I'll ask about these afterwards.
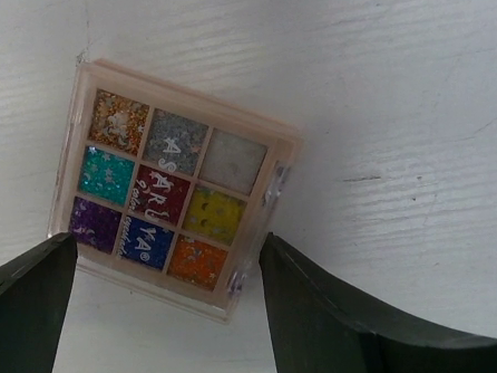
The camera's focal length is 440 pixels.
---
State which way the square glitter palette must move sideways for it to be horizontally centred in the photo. Right
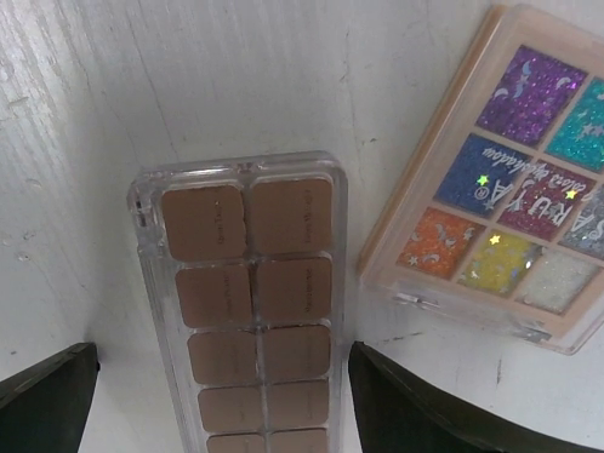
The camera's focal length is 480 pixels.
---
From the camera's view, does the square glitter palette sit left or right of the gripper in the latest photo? Right
